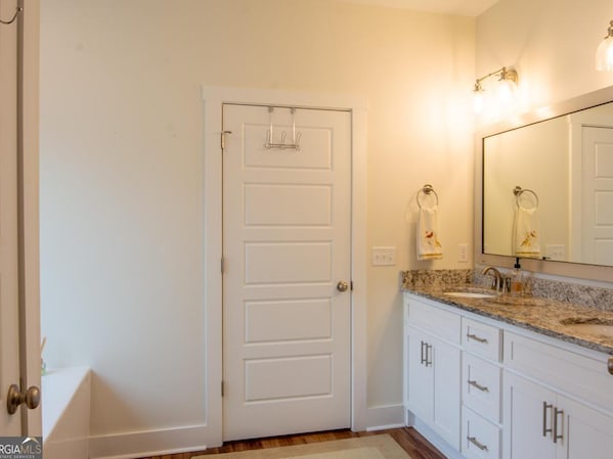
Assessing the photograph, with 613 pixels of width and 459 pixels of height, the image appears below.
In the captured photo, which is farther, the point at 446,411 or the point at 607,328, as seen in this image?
the point at 446,411

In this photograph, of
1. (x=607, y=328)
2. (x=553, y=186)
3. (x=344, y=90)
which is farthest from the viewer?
(x=344, y=90)

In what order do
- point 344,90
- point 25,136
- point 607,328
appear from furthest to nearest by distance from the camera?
point 344,90 > point 607,328 > point 25,136

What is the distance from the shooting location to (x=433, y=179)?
295cm

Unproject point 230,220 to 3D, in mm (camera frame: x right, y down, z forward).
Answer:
(-472, -57, 2617)

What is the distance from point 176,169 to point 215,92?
524mm

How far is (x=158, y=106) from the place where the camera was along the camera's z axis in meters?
2.51

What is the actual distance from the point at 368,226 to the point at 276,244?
0.64 meters

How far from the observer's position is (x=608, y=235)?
204 cm

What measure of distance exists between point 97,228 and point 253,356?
1.21 metres

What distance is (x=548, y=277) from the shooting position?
241 cm

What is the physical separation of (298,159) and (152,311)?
1.30m

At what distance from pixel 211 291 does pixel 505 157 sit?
205 centimetres

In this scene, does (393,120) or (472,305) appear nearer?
(472,305)

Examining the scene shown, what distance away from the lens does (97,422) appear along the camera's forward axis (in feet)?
8.01

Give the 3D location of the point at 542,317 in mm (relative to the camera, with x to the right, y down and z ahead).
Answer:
(1075, 401, 1927)

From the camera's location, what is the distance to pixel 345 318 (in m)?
2.81

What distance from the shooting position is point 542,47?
8.04 feet

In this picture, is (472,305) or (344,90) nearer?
(472,305)

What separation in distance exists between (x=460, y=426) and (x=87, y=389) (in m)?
2.07

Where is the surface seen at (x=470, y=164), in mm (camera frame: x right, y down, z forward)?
(1162, -465, 3004)

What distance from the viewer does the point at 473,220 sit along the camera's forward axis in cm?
300

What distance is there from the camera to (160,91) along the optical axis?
251 centimetres
